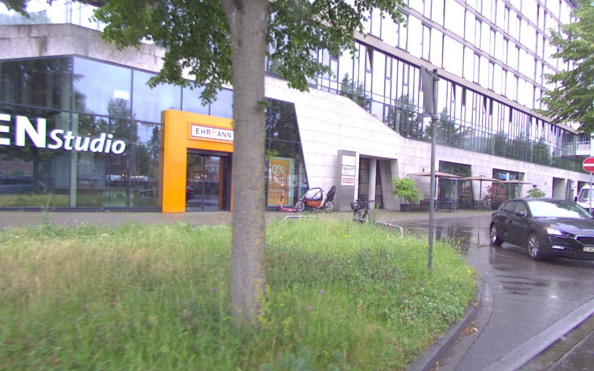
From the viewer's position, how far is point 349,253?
7.25m

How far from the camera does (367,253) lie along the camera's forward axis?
23.7ft

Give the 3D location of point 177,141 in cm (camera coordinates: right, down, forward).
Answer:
(-482, -169, 1602)

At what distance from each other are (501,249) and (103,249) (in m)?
9.38

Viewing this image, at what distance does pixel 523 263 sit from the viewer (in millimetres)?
8236

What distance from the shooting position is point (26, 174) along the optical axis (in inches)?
521

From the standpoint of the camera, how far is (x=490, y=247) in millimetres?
10577

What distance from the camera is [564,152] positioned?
56.1 meters

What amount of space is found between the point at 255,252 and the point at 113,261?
6.94ft

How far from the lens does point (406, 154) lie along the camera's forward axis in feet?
89.2

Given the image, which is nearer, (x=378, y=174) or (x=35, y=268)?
(x=35, y=268)

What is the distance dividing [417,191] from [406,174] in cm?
227

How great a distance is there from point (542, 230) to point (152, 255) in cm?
829

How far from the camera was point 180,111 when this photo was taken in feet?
52.9

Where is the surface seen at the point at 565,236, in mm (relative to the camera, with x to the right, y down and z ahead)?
(5681, 1029, 8195)

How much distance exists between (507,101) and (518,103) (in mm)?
2653

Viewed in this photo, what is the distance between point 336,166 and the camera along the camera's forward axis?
891 inches

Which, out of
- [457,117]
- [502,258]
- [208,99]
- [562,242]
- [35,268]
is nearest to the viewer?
[35,268]

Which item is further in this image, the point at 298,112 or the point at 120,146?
the point at 298,112

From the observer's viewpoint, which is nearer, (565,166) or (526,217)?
(526,217)

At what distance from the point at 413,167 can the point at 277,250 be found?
22.4 m

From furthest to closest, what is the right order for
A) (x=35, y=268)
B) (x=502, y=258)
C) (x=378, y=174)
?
(x=378, y=174), (x=502, y=258), (x=35, y=268)

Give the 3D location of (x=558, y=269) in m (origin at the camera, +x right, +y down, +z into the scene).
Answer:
(5.15, 1.59, 7.63)
